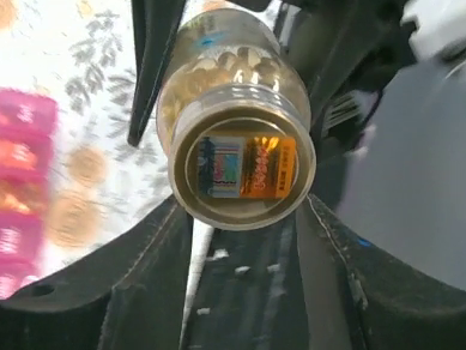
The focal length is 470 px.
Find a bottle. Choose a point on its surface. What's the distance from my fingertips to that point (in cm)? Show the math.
Where the fingertips would meet: at (245, 202), depth: about 14.9 cm
Bottle: at (233, 104), depth: about 11.7 cm
Ahead = object depth - fingertip depth = 11.7 - 14.9 = -3.2 cm
Right of the fingertips: about -0.3 cm
Down from the fingertips: about -2.8 cm
Straight-line distance = sqrt(ahead^2 + right^2 + down^2) = sqrt((-3.2)^2 + (-0.3)^2 + (-2.8)^2) = 4.3 cm
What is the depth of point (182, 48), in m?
0.159
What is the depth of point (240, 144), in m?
0.121
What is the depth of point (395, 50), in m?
0.412
